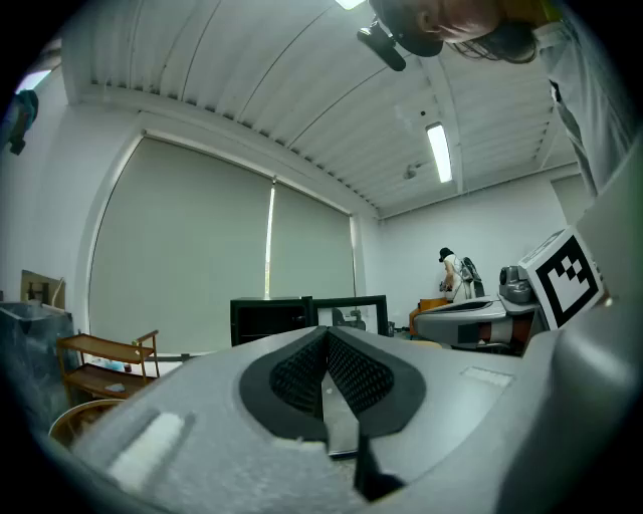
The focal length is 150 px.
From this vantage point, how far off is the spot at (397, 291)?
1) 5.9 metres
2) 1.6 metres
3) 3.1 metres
3)
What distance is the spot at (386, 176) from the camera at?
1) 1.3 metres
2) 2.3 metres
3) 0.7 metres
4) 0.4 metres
2)
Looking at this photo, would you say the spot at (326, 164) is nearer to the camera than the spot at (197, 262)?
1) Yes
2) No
2)
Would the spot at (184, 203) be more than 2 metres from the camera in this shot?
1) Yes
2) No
2)
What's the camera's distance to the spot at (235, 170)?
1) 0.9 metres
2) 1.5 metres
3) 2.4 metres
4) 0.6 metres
2)
